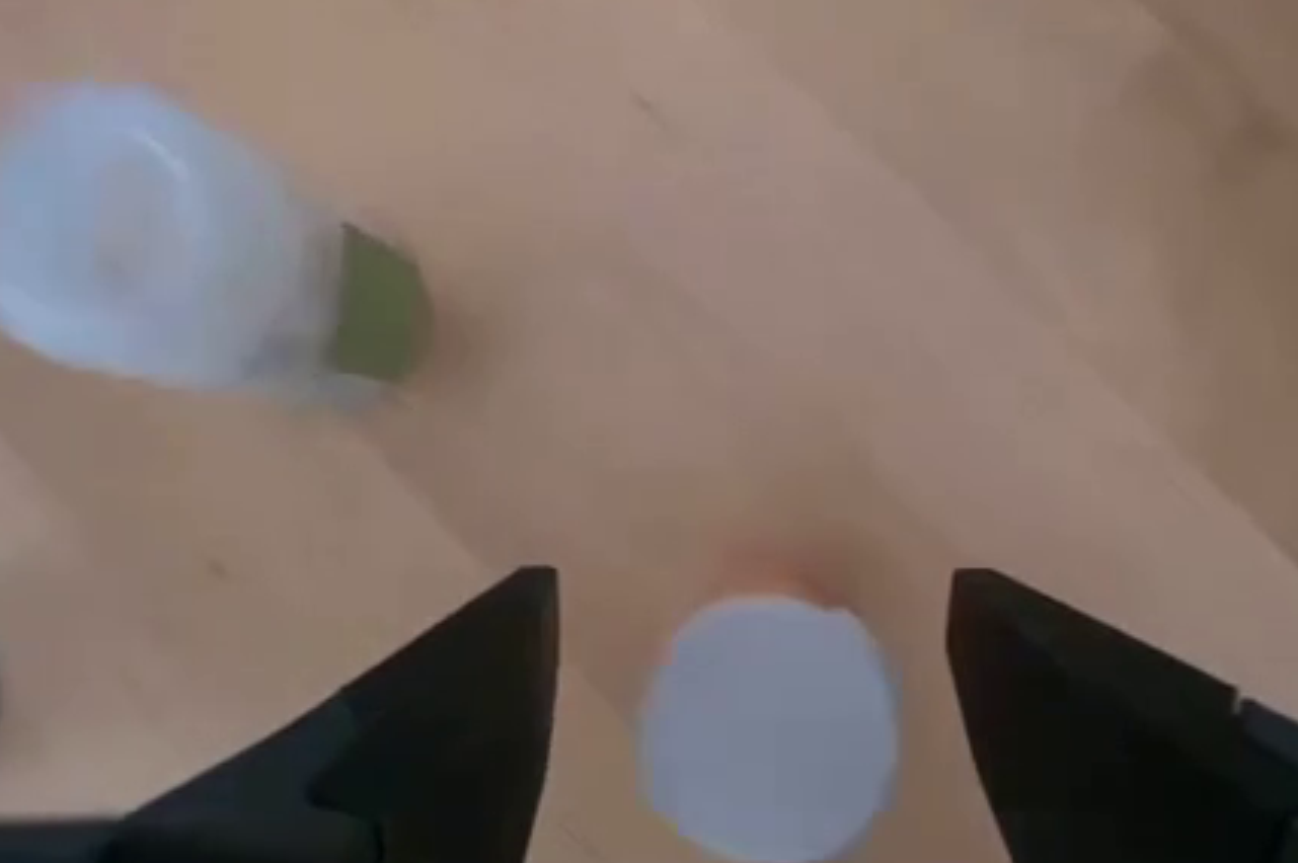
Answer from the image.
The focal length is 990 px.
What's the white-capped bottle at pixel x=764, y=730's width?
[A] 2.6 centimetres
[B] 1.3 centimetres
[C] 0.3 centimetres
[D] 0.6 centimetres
[A]
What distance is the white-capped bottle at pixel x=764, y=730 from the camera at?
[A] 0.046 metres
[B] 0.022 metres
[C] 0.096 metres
[C]
